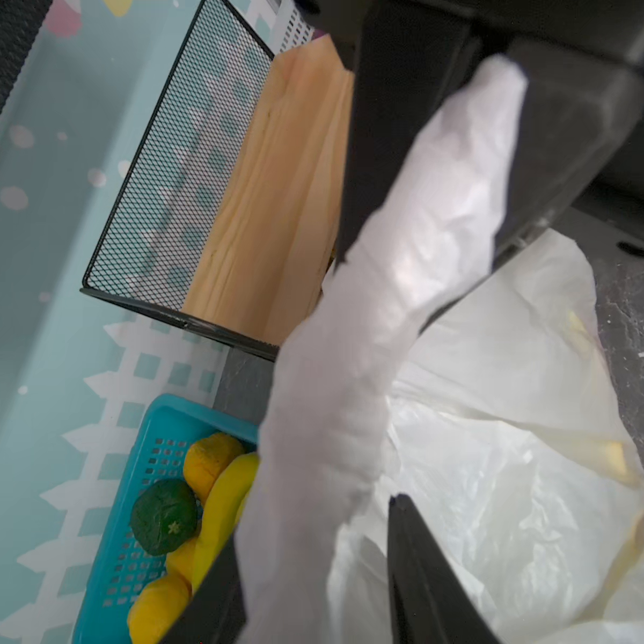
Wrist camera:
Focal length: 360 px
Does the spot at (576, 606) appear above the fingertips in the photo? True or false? False
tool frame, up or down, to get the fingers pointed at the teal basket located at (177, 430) Down
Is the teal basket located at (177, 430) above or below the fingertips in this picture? Above
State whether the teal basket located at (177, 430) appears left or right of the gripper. Left
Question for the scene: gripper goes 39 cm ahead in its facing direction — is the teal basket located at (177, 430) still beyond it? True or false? False
